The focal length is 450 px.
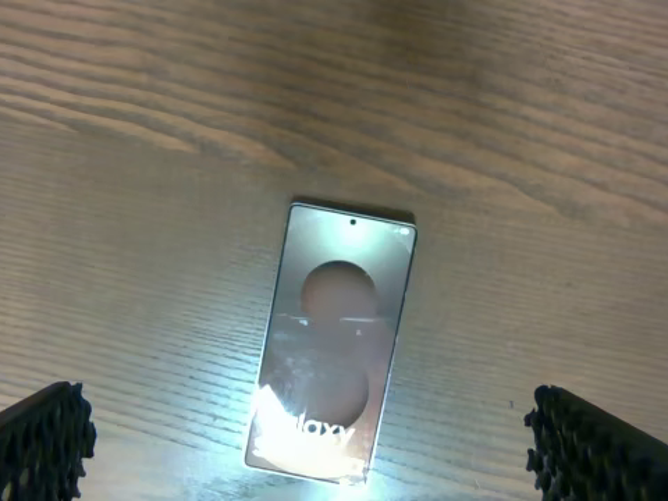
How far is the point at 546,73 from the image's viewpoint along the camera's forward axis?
274mm

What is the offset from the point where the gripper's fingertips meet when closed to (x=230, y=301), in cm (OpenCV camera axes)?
(-5.9, -0.3, 17.8)

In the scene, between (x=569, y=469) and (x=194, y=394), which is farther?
(x=194, y=394)

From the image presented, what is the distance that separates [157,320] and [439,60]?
0.231m

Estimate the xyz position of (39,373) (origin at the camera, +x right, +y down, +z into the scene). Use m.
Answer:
(-0.182, 0.076, 0.271)

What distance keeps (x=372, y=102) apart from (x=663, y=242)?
198 millimetres

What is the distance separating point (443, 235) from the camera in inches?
10.87

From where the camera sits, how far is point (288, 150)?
270 mm

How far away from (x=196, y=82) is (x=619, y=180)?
0.860 feet

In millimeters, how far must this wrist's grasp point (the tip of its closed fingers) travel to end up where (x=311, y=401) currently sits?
185

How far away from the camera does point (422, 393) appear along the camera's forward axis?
0.280 metres

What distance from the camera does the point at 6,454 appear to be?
0.213ft

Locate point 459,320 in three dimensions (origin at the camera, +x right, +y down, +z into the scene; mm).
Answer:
(77, 43, 279)

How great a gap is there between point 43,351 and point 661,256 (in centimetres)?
38.4

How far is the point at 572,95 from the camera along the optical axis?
0.275 meters

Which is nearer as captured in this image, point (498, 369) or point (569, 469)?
point (569, 469)

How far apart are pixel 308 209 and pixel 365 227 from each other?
3.5cm

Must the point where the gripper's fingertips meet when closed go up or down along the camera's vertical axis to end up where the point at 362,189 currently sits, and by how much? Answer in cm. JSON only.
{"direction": "up", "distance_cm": 7.0}

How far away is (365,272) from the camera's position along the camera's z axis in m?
0.267

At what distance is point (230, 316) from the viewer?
274mm

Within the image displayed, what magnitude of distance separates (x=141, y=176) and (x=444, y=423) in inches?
9.43

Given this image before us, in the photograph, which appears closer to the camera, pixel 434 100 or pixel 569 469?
pixel 569 469

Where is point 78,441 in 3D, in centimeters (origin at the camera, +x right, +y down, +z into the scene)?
(-4.9, 3.7, 8.5)

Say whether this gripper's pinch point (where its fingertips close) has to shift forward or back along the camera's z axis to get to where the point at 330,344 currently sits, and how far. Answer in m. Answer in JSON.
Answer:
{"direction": "forward", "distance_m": 0.176}

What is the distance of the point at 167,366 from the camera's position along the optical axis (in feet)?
0.898
